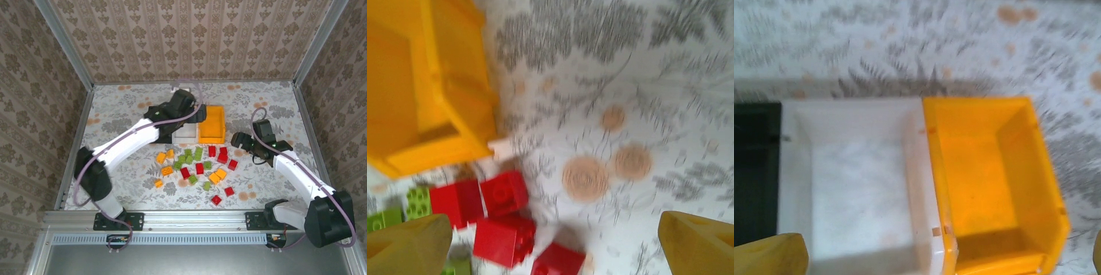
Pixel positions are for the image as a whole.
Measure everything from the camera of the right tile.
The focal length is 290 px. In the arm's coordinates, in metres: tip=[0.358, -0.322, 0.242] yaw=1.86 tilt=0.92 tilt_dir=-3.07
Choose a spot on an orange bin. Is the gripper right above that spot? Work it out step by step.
Orange bin: pixel (1046, 175)
Going straight down, the gripper lands at: (888, 264)
Error right in the picture: about 0.140 m
Error up in the picture: about 0.076 m
Picture right, in the arm's axes = (cos(yaw), sin(yaw)) = (cos(1.86), sin(1.86)) = (-0.285, 0.958)
Picture up, in the arm's axes = (-sin(yaw), cos(yaw)) = (-0.958, -0.285)
Move = error right * picture right + error up * picture up = 0.140 * (-0.285, 0.958) + 0.076 * (-0.958, -0.285) = (-0.113, 0.112) m
Target = tip + move = (0.358, -0.322) + (-0.113, 0.112) = (0.245, -0.210) m
Length of the move = sqrt((-0.113)^2 + 0.112^2) = 0.159 m
Lined up (within 0.02 m)? 0.159 >= 0.02, so no
